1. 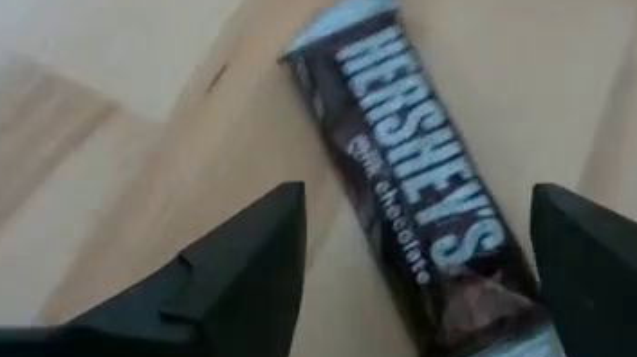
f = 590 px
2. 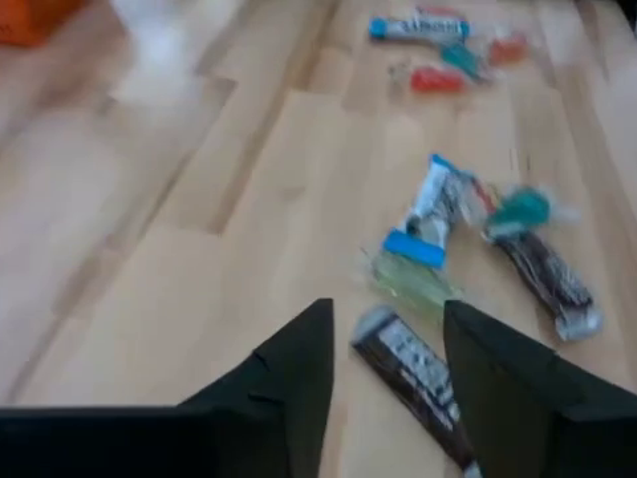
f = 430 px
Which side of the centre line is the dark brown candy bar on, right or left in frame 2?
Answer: right
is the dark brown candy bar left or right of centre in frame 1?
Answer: right
